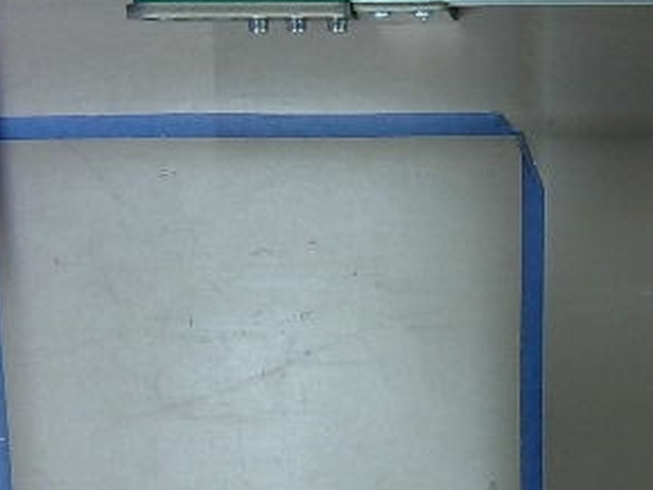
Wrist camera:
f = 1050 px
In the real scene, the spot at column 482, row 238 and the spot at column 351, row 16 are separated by 11.9 centimeters, point to point.
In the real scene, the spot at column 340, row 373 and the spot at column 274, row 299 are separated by 4.4 centimeters, point to point.
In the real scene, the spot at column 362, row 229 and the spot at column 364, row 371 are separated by 6.4 centimeters, point to point.
